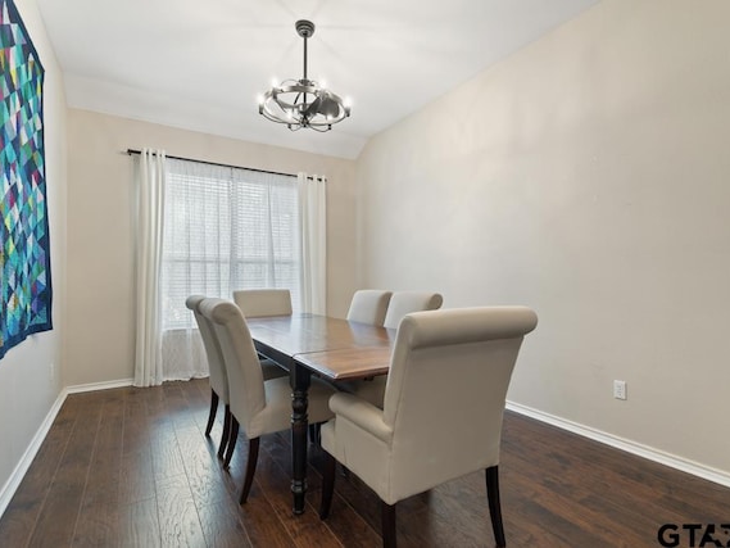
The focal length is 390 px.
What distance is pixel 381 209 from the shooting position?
4.65 m

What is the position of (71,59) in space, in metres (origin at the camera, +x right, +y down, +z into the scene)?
(-2.33, -1.70, 3.18)

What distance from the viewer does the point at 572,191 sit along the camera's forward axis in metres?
2.65

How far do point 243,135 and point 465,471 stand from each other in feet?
13.3

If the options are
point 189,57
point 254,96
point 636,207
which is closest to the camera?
point 636,207

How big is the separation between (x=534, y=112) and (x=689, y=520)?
2592mm

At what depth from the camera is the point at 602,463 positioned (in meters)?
2.15

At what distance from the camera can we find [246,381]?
1770mm

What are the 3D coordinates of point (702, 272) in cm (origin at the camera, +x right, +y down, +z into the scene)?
(178, -1, 202)

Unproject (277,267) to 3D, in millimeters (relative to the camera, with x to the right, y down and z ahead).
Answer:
(-1003, -74, 4550)

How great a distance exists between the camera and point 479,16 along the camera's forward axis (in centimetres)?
262

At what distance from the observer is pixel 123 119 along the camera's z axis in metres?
3.80

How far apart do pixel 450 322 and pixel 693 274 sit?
1.72m

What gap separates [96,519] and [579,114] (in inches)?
136

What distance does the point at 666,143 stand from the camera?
2.17 meters

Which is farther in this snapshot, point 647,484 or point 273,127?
point 273,127

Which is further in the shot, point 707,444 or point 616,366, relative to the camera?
point 616,366

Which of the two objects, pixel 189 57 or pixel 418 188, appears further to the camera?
pixel 418 188

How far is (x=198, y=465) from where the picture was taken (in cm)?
219

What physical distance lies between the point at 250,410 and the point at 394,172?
130 inches

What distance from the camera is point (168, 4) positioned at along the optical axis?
2513 mm

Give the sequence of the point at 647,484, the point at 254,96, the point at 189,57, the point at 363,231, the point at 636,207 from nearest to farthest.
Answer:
the point at 647,484
the point at 636,207
the point at 189,57
the point at 254,96
the point at 363,231

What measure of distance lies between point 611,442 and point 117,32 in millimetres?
4289
